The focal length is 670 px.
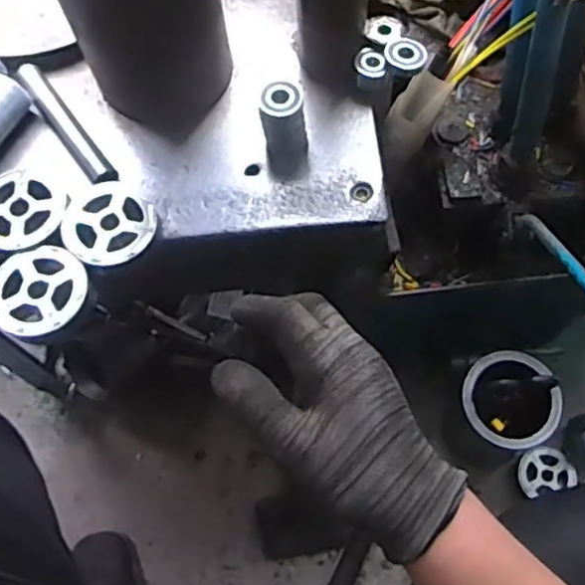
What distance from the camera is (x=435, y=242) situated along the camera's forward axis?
774 millimetres

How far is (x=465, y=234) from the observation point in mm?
790

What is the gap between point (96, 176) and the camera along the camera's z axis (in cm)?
60.1

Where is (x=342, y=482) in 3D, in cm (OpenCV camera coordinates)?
(2.6, 9.8, 34.7)

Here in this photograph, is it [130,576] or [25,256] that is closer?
[25,256]

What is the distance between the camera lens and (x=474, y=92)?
0.762 meters

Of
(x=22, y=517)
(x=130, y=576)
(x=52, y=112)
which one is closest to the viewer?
(x=22, y=517)

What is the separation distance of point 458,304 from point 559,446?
0.853 ft

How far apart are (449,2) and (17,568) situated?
2.329 ft

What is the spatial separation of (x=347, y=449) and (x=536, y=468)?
678 mm

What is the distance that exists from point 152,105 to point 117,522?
0.599 m

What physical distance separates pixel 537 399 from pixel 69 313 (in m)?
0.554

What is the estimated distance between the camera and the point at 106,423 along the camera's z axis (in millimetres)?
1003

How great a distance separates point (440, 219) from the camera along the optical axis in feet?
2.528

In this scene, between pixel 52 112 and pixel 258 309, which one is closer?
pixel 258 309

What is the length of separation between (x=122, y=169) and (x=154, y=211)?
0.070 metres

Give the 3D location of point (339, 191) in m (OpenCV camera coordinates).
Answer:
(0.044, -0.093, 0.610)

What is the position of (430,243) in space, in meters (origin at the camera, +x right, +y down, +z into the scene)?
(0.161, -0.058, 0.772)

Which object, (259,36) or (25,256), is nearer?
(25,256)

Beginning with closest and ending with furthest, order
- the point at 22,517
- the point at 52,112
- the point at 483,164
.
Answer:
1. the point at 22,517
2. the point at 52,112
3. the point at 483,164

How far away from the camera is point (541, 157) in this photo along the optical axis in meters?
0.711

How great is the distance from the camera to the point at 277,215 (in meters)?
0.606

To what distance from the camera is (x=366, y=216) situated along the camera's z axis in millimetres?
598
